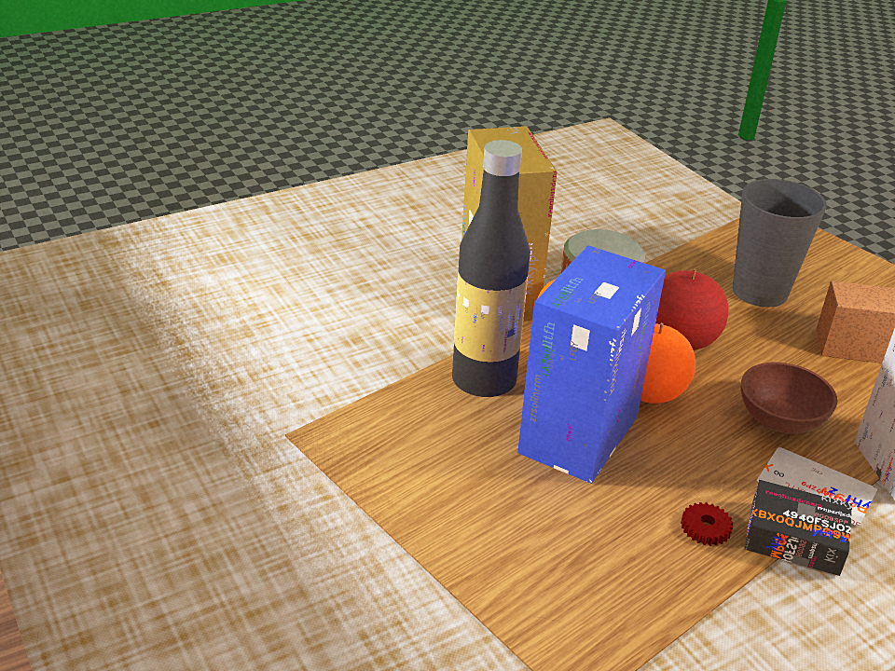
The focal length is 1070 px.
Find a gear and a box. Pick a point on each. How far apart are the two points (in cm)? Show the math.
Gear: at (703, 530), depth ≈ 82.7 cm
Box: at (799, 527), depth ≈ 80.7 cm
Offset across the image ≈ 6.8 cm
Depth offset = 82.7 - 80.7 = 2.0 cm
Total distance = √(offset across the image² + depth offset²) = √(6.8² + 2.0²) = 7.1 cm
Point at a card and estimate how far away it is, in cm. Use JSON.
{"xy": [819, 481], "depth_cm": 88.9}
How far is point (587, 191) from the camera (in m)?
1.29
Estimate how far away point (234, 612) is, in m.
0.76
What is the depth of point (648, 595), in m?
0.78
